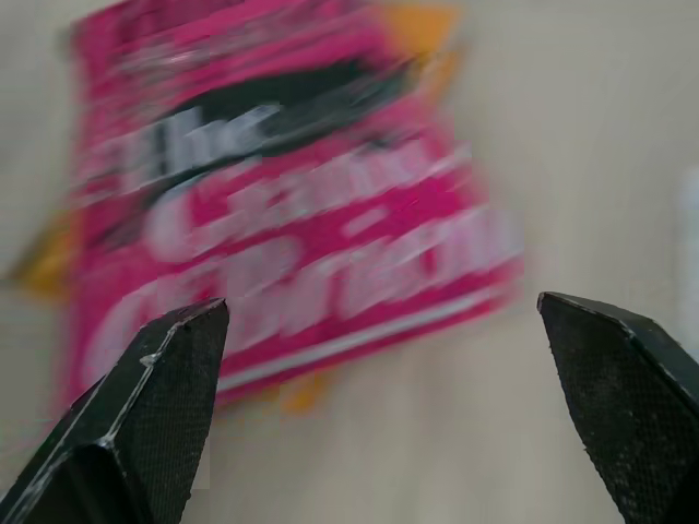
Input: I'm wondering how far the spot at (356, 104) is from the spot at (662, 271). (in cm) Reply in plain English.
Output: 14.1 cm or so.
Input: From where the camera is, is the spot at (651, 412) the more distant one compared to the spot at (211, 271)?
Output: no
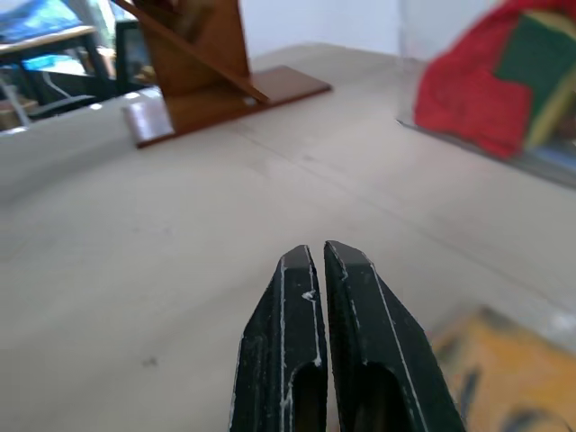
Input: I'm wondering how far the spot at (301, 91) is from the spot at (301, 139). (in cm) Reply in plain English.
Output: 13.9 cm or so.
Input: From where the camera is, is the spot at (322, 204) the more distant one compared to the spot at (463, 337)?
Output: yes
